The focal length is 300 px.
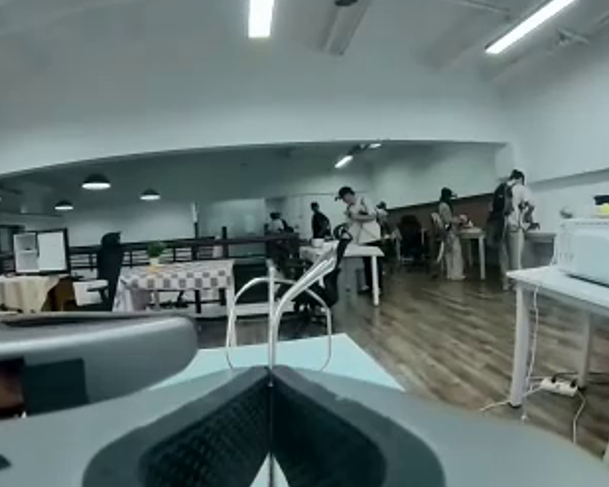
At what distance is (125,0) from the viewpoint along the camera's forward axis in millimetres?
1531

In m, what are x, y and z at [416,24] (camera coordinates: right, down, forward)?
(1.401, -2.564, 2.953)

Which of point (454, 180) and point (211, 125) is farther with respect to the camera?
point (454, 180)

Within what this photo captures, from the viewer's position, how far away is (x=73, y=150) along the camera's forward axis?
2863 mm

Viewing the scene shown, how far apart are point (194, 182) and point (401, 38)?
3.70 meters

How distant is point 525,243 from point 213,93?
459.4 centimetres

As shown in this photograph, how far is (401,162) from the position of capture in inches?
210.80

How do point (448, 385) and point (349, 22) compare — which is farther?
point (349, 22)

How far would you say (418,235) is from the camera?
553.4 cm

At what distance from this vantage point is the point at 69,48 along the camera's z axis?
2557mm

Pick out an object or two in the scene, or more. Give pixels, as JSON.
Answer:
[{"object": "glasses", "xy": [276, 286]}]

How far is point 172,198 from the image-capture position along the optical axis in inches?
177.95

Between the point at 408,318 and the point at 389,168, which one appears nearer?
the point at 408,318

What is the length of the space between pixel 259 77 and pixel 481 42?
110.75 inches

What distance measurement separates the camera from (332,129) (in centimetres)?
349.2

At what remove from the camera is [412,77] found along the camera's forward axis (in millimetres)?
3670

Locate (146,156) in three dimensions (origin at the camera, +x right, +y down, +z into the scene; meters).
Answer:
(-1.877, -1.033, 3.158)

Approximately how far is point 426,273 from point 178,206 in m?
4.43
